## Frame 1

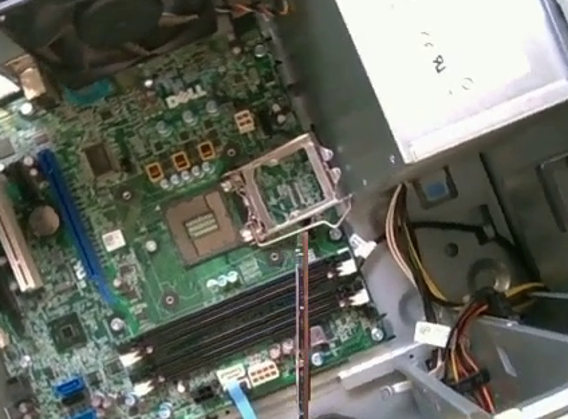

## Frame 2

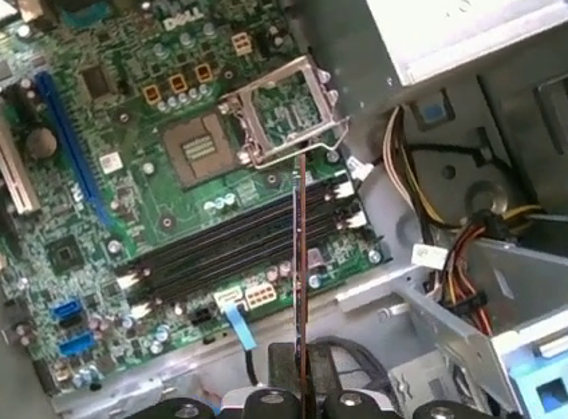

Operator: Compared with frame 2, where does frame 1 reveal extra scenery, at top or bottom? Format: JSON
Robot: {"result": "top"}
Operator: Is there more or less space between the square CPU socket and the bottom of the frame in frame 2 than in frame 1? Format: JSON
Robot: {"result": "more"}
